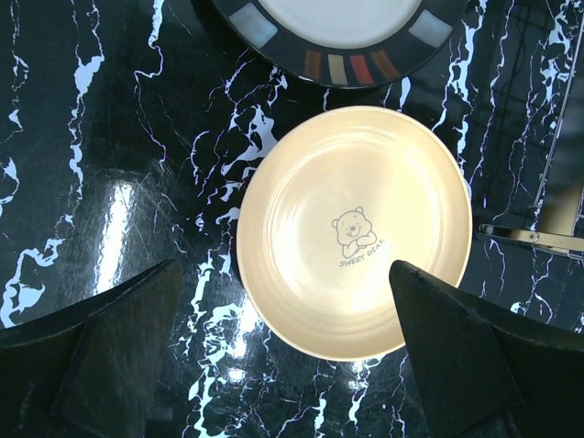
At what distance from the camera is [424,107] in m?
0.31

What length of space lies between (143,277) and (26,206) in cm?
17.6

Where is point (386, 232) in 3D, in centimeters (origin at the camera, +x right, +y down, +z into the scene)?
(8.1, 1.2, 30.6)

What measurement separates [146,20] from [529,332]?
0.28m

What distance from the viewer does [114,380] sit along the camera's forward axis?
92mm

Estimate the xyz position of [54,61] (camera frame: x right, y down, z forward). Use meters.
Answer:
(-0.156, -0.103, 0.233)

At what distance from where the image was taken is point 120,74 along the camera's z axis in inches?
9.62

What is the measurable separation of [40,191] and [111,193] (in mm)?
44

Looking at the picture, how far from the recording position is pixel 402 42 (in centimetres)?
27.5

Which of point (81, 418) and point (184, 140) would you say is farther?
point (184, 140)

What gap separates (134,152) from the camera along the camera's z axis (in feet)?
0.83

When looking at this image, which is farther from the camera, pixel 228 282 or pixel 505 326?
pixel 228 282

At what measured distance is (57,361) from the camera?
69mm

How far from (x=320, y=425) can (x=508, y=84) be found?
357mm

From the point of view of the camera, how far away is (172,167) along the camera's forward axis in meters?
0.26

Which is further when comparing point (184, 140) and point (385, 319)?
point (385, 319)

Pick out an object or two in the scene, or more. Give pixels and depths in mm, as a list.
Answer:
- peach plate (356, 229): 298 mm

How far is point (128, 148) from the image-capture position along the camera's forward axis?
251 millimetres
